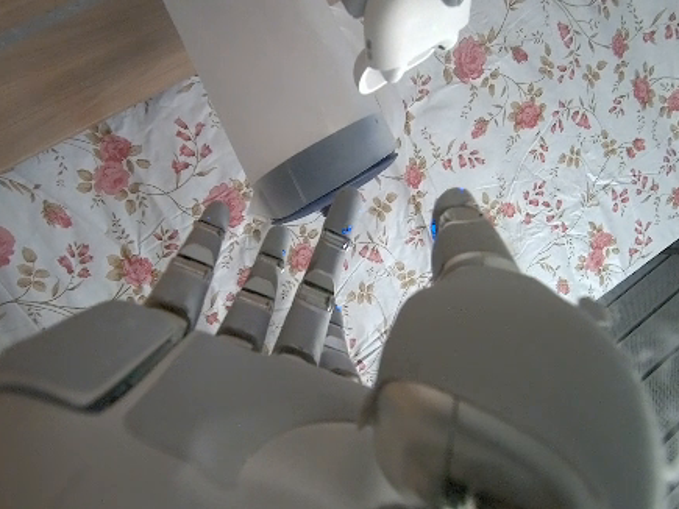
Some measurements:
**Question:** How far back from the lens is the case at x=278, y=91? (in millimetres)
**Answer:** Maybe 312 millimetres.

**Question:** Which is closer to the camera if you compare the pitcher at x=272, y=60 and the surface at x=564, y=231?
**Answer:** That's the pitcher at x=272, y=60.

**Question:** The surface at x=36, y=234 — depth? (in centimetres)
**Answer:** It's 57.3 centimetres away.

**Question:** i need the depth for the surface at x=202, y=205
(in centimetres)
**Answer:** Close to 65.4 centimetres.

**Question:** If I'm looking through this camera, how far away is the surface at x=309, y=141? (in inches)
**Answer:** About 12.5 inches from the camera.

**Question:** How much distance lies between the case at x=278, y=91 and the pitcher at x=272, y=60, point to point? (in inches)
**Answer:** About 0.9 inches, straight-line.

